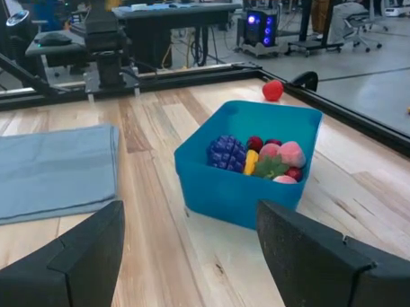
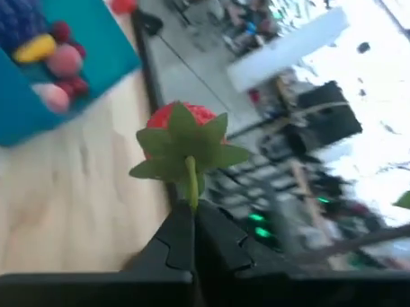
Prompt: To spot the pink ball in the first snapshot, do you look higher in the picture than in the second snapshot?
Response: no

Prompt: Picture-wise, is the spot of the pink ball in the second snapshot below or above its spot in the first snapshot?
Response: above

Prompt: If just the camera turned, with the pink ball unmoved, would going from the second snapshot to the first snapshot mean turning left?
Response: yes

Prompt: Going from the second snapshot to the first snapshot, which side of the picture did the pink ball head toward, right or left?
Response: right

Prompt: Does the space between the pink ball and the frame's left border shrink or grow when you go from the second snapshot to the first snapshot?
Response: grow

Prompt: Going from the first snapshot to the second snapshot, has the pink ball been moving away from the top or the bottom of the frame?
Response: the bottom

